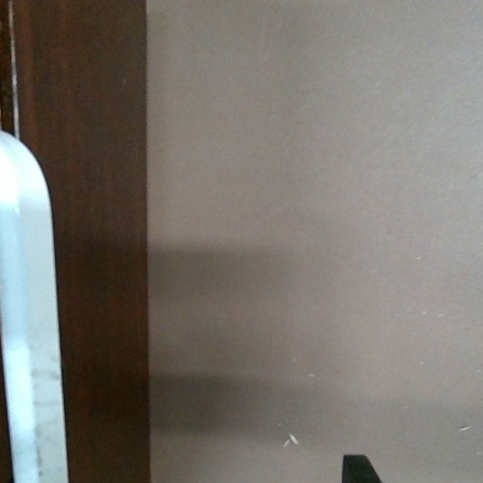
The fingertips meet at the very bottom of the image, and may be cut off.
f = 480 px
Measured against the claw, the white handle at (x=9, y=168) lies left.
